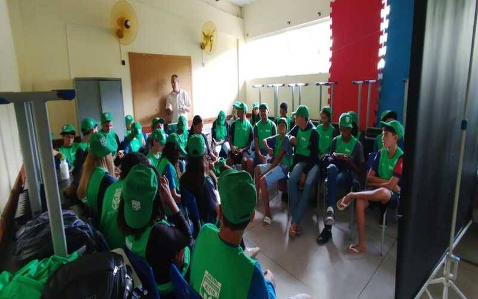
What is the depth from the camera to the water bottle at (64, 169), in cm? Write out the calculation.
Opposite edges: (62, 154), (64, 180)
True size across the line of sight ≈ 25.2 cm
Size in pixels = √((64 - 62)² + (180 - 154)²) = 26 px
Focal length ≈ 260 px
Depth = focal length × true size / size in pixels = 260 × 25.2 / 26 = 252.0 cm
